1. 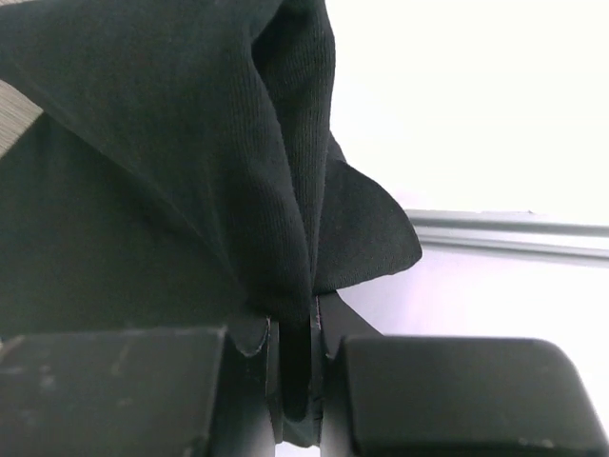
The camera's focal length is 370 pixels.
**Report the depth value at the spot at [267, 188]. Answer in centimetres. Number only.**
10.3

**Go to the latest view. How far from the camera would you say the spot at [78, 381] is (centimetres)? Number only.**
3.6

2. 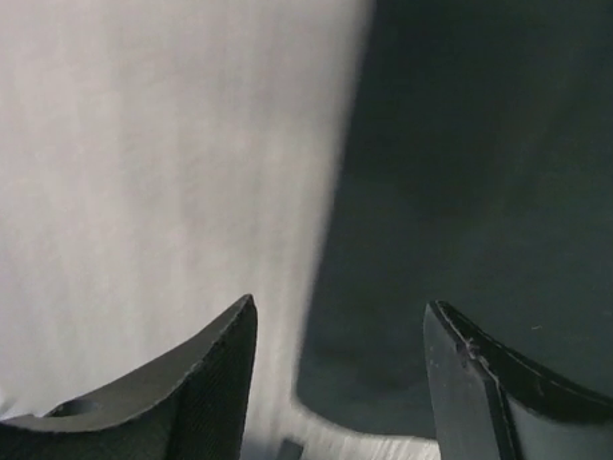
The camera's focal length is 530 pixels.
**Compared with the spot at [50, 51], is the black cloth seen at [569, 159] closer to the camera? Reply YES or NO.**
YES.

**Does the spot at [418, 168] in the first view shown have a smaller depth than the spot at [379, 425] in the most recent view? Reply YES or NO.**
NO.

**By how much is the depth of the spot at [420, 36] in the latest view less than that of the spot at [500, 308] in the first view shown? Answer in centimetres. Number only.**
15.1

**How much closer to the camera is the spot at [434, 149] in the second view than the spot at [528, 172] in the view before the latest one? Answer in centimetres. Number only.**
11.2

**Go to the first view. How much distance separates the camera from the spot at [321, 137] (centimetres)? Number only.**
11.8

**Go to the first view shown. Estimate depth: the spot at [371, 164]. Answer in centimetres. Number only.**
35.8

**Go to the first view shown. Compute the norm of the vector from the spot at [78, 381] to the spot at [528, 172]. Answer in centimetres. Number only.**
31.3

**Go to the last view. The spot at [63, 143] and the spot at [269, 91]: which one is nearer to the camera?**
spot at [269, 91]

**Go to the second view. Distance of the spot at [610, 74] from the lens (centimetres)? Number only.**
13.2

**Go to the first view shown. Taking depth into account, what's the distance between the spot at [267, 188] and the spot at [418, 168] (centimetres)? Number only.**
25.7

